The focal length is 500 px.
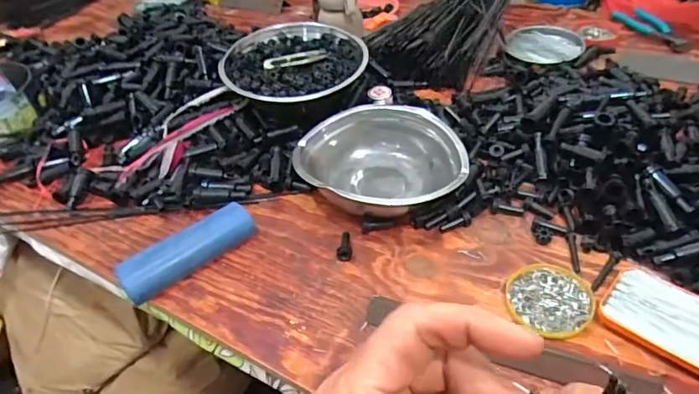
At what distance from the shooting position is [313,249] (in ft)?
1.98

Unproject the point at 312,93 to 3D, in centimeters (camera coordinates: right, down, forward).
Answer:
(-5.7, -15.9, 76.4)

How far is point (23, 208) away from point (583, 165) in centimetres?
79.0

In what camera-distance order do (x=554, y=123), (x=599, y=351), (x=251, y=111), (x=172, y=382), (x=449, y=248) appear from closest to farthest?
(x=599, y=351)
(x=449, y=248)
(x=554, y=123)
(x=251, y=111)
(x=172, y=382)

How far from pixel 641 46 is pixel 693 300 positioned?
576mm

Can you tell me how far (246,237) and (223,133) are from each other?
0.690ft

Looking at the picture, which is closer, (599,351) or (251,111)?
(599,351)

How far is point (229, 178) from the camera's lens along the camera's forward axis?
2.275 feet

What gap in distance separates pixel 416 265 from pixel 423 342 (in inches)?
15.63

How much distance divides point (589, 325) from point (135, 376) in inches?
32.94

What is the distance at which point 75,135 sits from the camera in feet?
2.56

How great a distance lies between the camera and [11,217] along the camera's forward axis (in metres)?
0.71

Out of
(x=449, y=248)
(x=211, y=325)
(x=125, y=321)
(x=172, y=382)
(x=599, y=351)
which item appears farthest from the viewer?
(x=172, y=382)

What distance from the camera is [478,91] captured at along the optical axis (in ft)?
2.65

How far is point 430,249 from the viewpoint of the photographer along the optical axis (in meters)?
0.59

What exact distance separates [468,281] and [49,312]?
2.547 feet

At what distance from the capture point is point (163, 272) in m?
0.57

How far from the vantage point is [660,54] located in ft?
2.76

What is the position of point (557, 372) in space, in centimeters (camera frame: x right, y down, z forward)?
(19.0, 16.0, 45.3)

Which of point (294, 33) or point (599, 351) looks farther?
point (294, 33)

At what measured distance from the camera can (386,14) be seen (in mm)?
1023

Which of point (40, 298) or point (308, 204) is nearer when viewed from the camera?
point (308, 204)

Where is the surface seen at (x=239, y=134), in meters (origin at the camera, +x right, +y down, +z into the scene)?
(-0.165, -0.094, 0.746)
